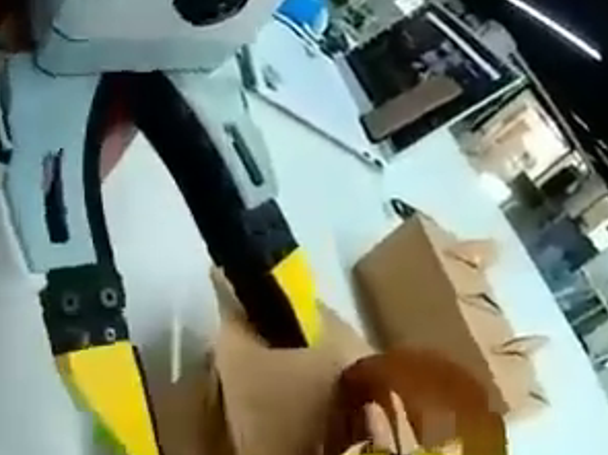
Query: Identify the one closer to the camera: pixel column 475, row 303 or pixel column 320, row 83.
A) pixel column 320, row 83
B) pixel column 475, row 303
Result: B) pixel column 475, row 303
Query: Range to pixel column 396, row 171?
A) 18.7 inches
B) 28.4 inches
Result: B) 28.4 inches
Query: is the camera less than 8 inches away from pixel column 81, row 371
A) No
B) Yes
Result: B) Yes
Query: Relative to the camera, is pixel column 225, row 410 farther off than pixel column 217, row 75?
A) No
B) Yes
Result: A) No
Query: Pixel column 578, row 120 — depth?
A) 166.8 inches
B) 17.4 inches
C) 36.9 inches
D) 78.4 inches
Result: A) 166.8 inches
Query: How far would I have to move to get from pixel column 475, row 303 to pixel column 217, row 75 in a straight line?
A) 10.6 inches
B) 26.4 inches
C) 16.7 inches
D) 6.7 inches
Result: A) 10.6 inches
